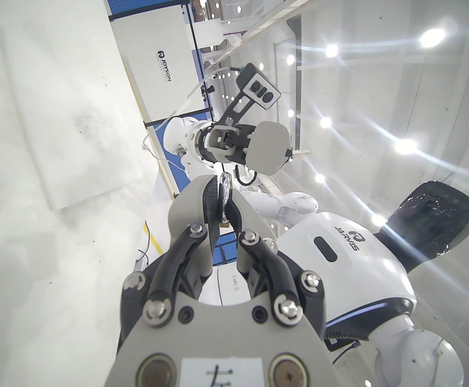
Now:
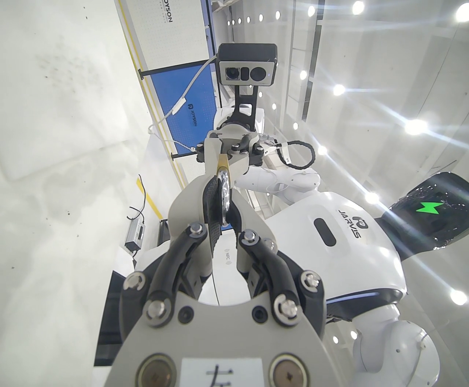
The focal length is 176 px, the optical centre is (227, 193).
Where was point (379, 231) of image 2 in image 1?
[378, 243]
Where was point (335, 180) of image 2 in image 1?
[337, 206]
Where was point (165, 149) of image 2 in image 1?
[168, 190]
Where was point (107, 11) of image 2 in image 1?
[120, 79]
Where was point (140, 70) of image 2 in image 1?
[144, 122]
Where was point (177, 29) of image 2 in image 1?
[175, 86]
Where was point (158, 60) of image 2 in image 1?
[159, 113]
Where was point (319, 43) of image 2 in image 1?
[301, 85]
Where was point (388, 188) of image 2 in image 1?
[392, 208]
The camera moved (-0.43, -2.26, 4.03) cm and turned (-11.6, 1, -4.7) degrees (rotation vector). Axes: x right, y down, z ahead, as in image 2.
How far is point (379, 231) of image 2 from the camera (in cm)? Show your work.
In image 1: (378, 243)
Lens distortion: too large to triangulate
Estimated depth ≈ 37.4 cm
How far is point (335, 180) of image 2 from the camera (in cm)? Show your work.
In image 1: (337, 206)
Lens distortion: small
With the camera's turn undone = (337, 206) rotated by (11.6, -1, 4.7) degrees = (333, 179)
Parallax in x = 333 - 335 = -2 px, too small to triangulate
Estimated depth ≈ 439.9 cm
